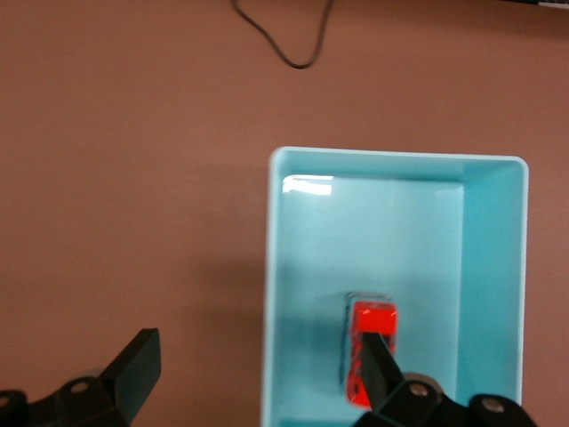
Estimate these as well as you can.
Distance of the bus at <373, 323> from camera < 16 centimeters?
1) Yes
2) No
2
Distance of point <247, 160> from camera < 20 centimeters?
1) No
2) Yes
1
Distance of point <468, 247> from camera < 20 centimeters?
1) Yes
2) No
2
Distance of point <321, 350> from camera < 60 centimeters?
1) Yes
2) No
1
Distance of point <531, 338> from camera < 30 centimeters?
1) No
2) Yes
1
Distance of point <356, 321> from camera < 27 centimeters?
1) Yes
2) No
2
